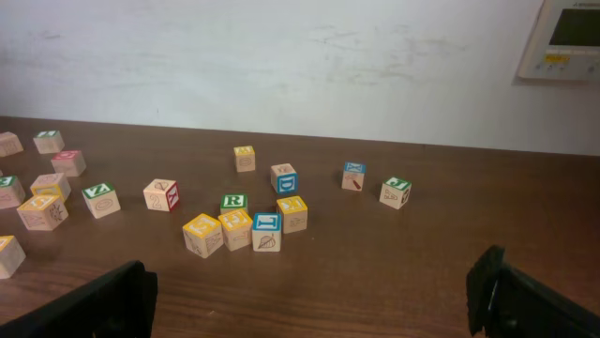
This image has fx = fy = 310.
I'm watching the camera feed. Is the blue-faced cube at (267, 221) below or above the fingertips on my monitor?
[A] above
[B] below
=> [A]
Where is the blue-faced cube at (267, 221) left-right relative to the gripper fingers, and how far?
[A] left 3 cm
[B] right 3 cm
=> [A]
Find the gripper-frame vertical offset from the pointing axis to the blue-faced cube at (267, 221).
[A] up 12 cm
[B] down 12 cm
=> [B]
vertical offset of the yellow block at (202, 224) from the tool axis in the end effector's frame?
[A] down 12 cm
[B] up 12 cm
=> [A]
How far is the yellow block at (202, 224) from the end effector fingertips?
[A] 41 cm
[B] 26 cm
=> [B]
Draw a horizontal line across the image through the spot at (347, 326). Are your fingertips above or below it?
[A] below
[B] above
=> [B]
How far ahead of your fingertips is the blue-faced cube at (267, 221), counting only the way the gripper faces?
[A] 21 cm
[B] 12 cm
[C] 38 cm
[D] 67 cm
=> [A]
